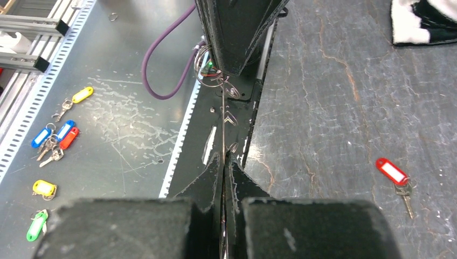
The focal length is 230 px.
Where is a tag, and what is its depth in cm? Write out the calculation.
Pixel: (69, 125)
Endpoints: (57, 139), (72, 121)
Apparent span = √((72 - 57)² + (139 - 121)²) = 23 px
True span ≈ 4.7 cm
Distance from the camera = focal length × true span / apparent span = 230 × 4.7 / 23 = 47.0 cm
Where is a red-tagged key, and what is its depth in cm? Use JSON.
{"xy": [387, 168], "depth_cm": 35.6}
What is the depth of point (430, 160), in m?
0.354
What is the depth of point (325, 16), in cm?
47.0
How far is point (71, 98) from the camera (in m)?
0.502
